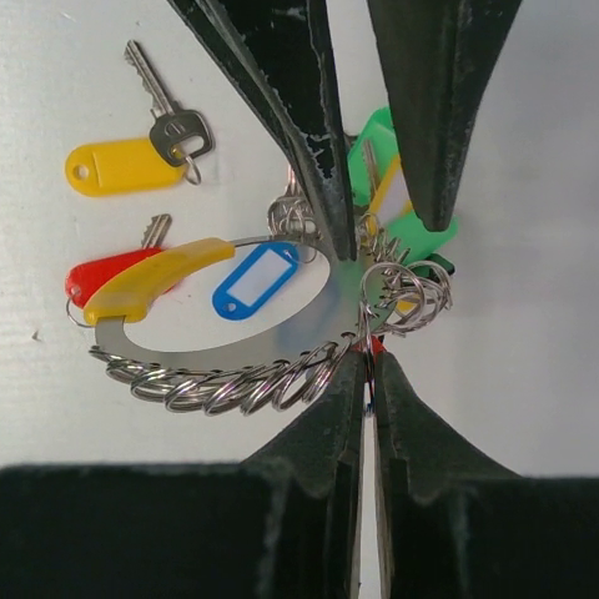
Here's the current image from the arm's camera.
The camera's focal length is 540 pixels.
Interpolating halfway from the blue tag at column 266, row 268 toward the yellow-tagged key at column 111, row 167, is the new point to the left or right of where you started?
Answer: left
If you're looking at the red-tagged key at column 89, row 275 in the image and want to look at the blue tag at column 266, row 268 next, which way do you shift your gaze, left or right?
Answer: right
